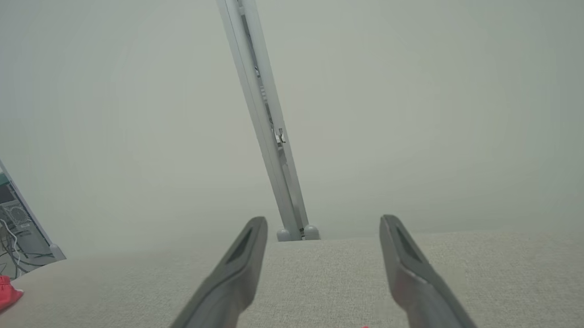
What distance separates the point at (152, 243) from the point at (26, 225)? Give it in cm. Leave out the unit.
124.9
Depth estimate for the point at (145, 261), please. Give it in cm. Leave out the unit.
48.8
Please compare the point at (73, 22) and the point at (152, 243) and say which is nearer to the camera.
point at (73, 22)
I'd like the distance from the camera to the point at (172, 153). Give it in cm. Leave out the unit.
78.3
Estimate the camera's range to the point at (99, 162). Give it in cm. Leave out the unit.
87.7
